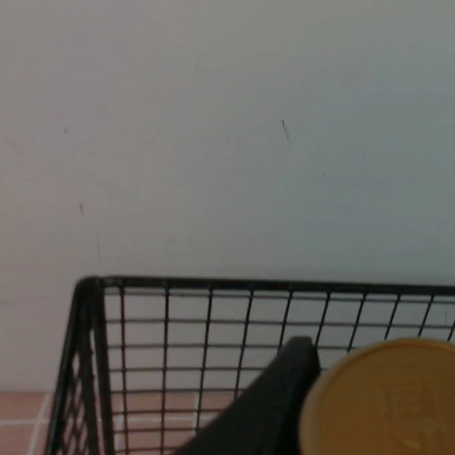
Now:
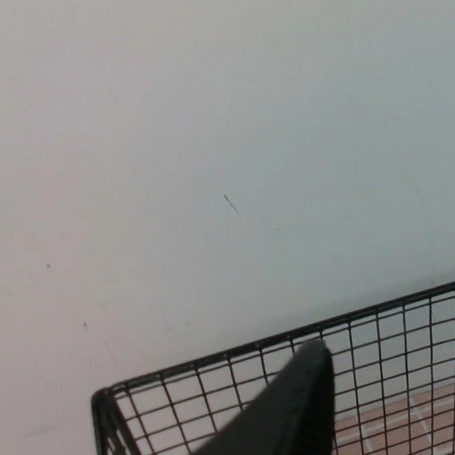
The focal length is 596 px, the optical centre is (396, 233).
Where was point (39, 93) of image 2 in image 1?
out of view
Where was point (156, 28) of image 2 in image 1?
out of view
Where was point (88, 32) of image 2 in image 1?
out of view
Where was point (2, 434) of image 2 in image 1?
out of view
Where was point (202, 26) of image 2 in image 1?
out of view
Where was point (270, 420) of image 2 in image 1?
on the gripper
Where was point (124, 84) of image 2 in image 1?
out of view
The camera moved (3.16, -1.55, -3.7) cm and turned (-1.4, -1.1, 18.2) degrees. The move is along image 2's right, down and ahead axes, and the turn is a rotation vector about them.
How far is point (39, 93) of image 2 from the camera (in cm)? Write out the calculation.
Match in image 1: out of view, so can't triangulate
Depth by eye ≈ 28.2 cm
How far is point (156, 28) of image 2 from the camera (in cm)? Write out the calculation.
Match in image 1: out of view, so can't triangulate
Depth by eye ≈ 28.4 cm
